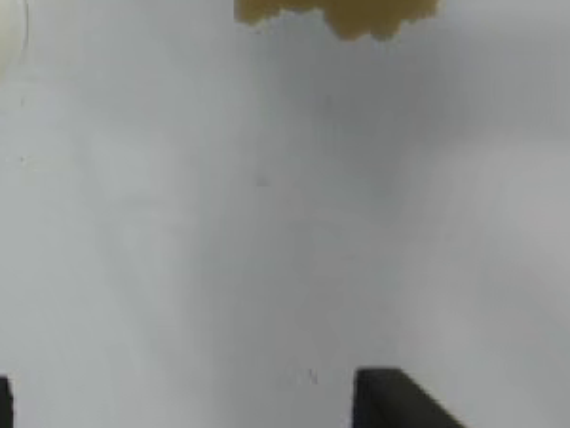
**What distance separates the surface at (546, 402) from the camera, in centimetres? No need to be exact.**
29 centimetres or so.

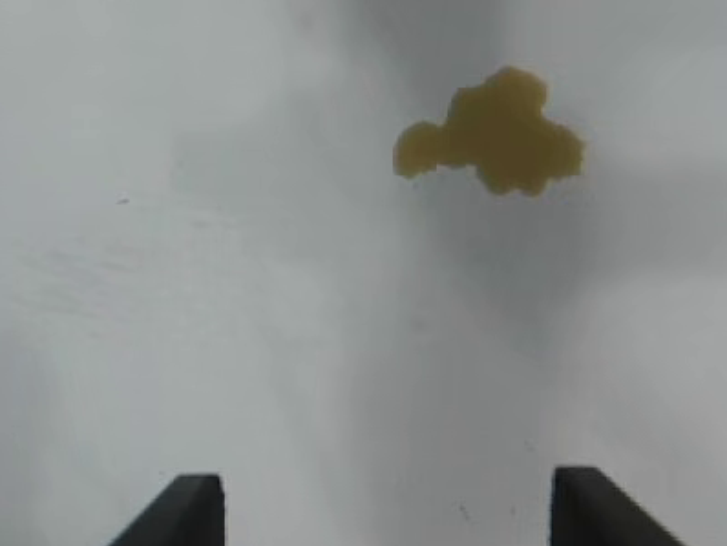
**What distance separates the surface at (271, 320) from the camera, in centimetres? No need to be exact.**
35 centimetres or so.

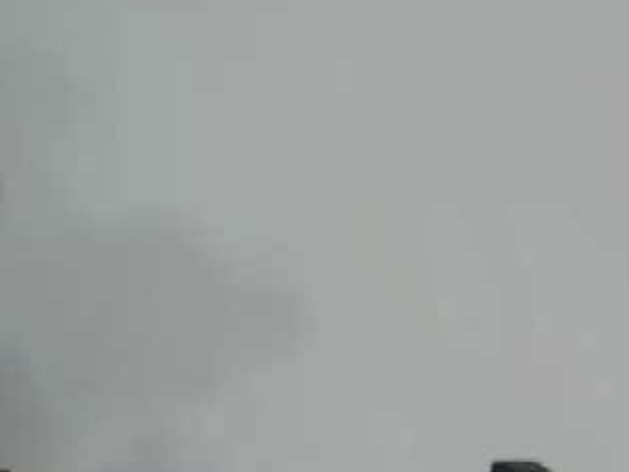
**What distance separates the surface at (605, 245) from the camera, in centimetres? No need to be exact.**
39 centimetres or so.

